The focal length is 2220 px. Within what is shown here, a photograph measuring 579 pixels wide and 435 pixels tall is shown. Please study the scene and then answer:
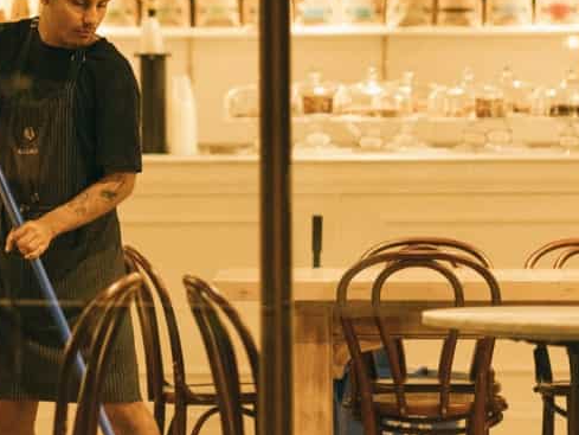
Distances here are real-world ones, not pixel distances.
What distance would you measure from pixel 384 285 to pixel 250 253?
1.81ft

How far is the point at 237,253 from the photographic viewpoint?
5.48 m

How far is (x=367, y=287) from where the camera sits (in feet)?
18.8

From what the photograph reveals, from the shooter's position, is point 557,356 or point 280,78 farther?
point 557,356

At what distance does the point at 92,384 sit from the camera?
448 cm

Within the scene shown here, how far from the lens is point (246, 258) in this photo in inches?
209

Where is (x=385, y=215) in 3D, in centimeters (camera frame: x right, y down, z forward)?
(30, -1, 698)

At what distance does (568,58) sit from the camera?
8.90m

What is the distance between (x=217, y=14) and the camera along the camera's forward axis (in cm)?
734

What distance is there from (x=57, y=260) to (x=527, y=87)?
350cm

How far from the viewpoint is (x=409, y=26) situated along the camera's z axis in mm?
9094

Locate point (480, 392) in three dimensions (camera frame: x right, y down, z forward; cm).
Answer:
(49, 45, 578)

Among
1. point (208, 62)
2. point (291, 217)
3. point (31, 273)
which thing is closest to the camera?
point (291, 217)

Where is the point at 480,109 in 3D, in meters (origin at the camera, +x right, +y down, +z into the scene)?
(0.70, -0.40, 8.19)

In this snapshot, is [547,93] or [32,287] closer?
[32,287]

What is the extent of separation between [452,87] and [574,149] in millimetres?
1030

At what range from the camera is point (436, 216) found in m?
7.05

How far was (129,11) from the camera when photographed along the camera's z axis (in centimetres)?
740

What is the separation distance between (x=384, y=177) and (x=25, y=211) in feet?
6.65

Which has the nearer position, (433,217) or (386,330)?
(386,330)

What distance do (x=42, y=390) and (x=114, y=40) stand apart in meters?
1.28

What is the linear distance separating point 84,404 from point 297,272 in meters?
1.58

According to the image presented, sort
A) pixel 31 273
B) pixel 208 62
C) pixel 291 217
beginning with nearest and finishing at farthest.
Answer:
pixel 291 217
pixel 31 273
pixel 208 62
